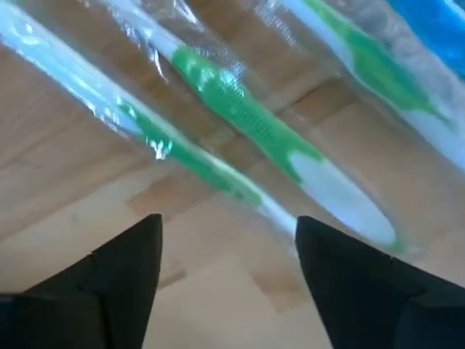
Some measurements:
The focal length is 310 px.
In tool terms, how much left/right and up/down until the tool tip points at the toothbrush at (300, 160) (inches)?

right: 1.1 inches; up: 0.8 inches

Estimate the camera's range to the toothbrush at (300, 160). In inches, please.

4.6 inches

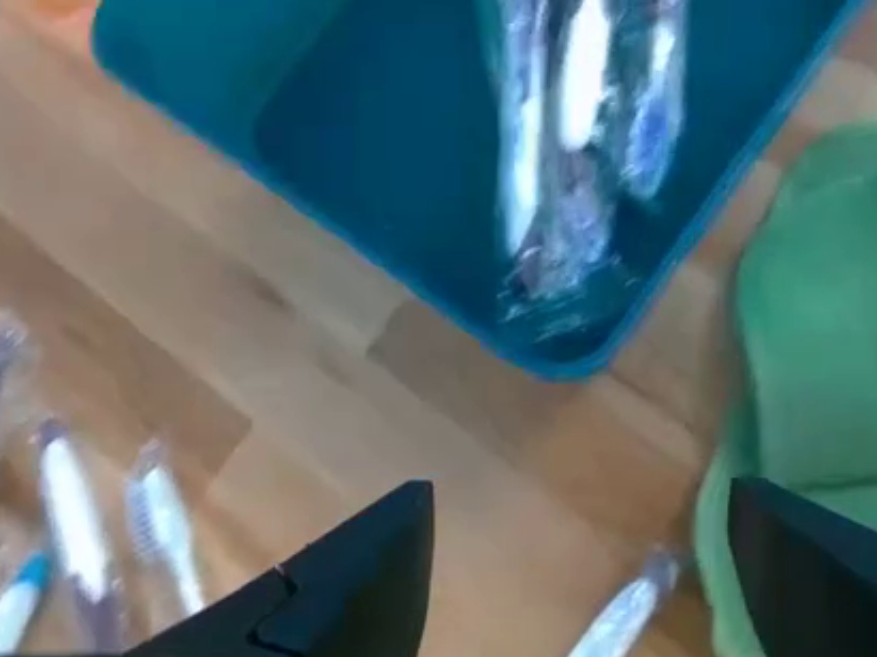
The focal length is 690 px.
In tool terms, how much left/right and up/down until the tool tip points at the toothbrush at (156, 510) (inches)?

left: 5.4 inches; down: 2.6 inches

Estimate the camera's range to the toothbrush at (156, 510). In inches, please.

9.2 inches

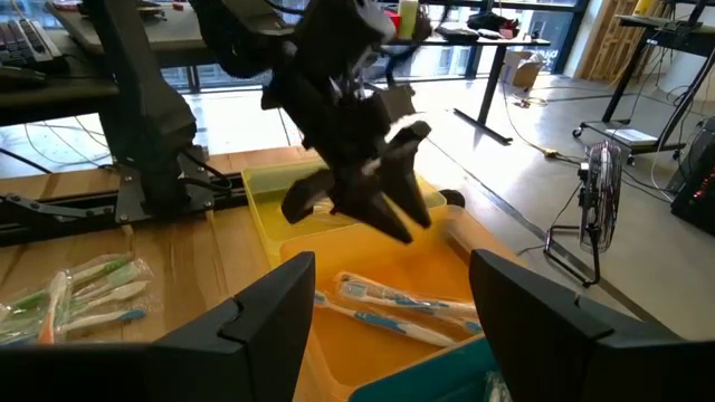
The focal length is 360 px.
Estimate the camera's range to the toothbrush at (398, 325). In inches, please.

15.4 inches

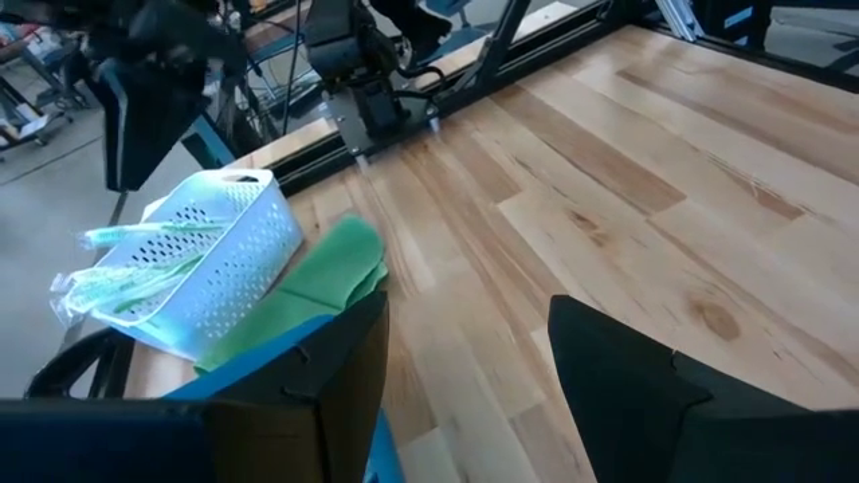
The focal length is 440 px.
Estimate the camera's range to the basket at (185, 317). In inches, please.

14.4 inches

